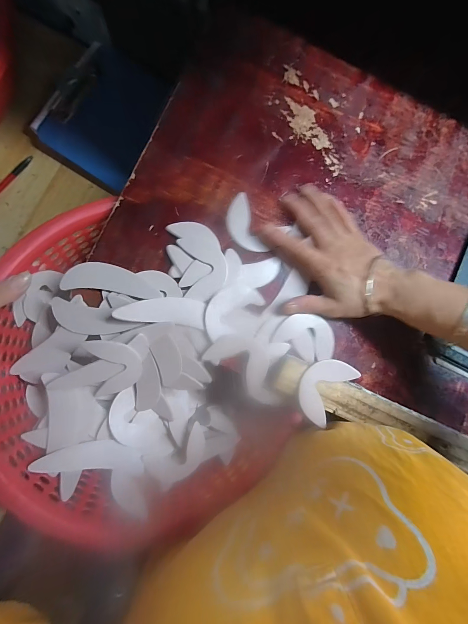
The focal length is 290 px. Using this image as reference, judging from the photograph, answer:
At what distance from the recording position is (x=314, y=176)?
0.329 meters

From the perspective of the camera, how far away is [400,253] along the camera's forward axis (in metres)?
0.336

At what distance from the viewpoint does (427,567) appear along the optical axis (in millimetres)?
143

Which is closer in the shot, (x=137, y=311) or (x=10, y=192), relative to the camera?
(x=137, y=311)

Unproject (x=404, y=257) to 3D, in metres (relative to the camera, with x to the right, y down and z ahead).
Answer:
(0.198, -0.063, 0.337)

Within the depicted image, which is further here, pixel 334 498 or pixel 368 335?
pixel 368 335

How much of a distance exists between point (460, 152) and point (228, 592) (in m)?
0.488

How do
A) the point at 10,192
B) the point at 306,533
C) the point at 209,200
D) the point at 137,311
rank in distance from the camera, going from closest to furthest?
the point at 306,533 < the point at 137,311 < the point at 209,200 < the point at 10,192

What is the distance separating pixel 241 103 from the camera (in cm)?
32.1

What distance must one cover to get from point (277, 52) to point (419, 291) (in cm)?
31.1

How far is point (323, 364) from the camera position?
0.292 meters

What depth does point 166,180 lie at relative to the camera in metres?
0.308

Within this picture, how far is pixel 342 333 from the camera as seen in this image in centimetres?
32.0

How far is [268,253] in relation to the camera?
0.312m

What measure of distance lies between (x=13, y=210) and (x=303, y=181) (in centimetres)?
48.5

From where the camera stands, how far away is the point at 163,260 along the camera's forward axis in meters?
0.301

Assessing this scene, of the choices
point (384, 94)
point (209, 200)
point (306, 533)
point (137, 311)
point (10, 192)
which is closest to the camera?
point (306, 533)

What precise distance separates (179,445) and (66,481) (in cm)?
11.1

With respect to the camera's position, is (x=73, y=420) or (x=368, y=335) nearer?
(x=73, y=420)

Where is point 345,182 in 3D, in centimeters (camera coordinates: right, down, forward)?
(12.8, -14.9, 33.4)

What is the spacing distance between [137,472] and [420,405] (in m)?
0.314

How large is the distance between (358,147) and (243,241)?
7.11 inches

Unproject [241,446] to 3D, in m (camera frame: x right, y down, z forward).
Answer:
(0.008, 0.157, 0.340)
